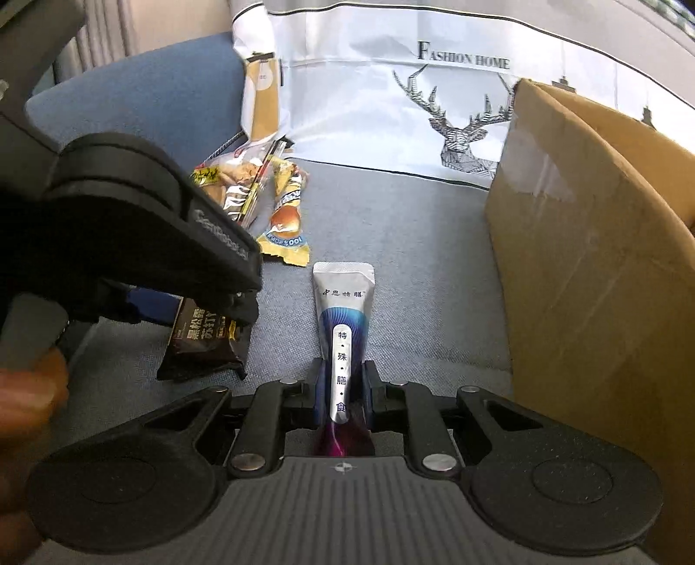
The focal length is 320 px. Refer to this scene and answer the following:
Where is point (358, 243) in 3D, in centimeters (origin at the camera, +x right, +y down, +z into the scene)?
(1.2, -3.5, 24.3)

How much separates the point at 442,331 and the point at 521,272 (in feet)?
0.201

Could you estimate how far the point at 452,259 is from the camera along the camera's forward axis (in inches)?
9.06

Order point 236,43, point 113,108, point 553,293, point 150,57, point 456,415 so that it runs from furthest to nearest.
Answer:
point 236,43 → point 150,57 → point 113,108 → point 553,293 → point 456,415

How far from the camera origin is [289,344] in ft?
0.603

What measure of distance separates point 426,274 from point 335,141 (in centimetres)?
25.0

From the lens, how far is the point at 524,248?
17.4 centimetres

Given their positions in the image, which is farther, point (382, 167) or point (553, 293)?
point (382, 167)

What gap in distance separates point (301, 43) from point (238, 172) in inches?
11.61

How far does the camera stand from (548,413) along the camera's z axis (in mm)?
115

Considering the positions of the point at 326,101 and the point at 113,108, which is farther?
the point at 326,101

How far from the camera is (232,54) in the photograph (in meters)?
0.294

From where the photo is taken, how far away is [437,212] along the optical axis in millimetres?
271

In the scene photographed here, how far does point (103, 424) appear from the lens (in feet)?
0.453

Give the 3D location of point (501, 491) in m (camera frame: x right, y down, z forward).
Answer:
(0.028, 0.036, 0.044)

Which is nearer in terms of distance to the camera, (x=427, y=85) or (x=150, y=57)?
(x=150, y=57)

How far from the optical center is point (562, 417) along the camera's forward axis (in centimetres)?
10.2

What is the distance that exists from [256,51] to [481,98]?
0.980 feet

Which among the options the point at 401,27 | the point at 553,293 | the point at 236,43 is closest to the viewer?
the point at 553,293

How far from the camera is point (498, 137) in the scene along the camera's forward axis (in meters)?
0.367

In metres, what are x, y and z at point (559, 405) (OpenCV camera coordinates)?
(0.090, 0.048, 0.107)

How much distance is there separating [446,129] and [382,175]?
0.153m

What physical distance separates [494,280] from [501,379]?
8.0 cm
